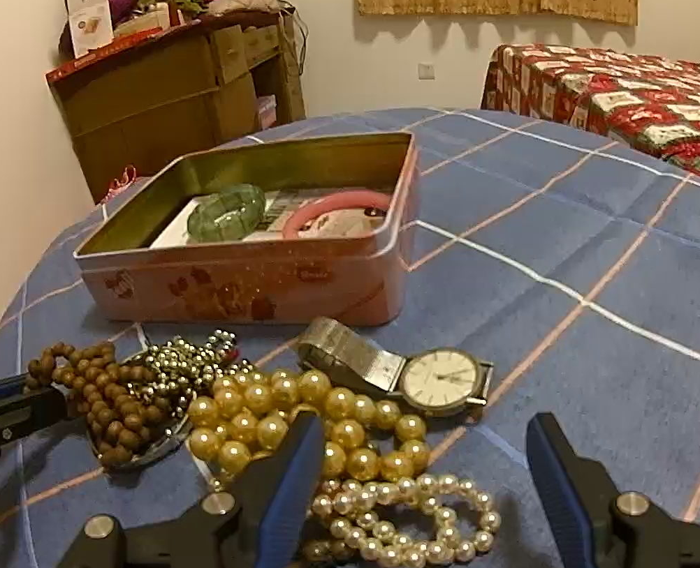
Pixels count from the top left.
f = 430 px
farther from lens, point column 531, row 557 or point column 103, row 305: point column 103, row 305
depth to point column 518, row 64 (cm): 99.6
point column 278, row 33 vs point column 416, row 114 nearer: point column 416, row 114
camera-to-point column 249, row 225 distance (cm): 29.1
